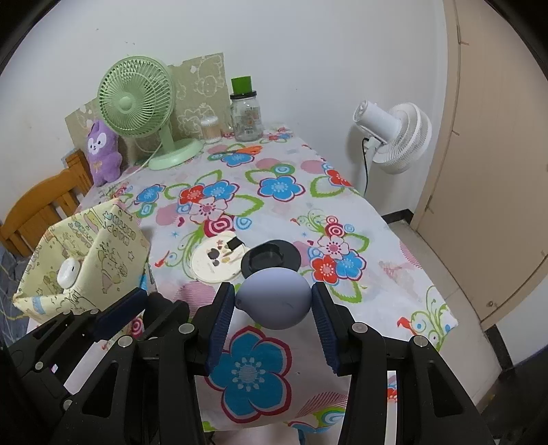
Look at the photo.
Question: Planning a pinch grasp on the grey rubber bulb: how wide is it?
Answer: 4.1cm

Question: closer to camera: the grey rubber bulb or the white fan?
Answer: the grey rubber bulb

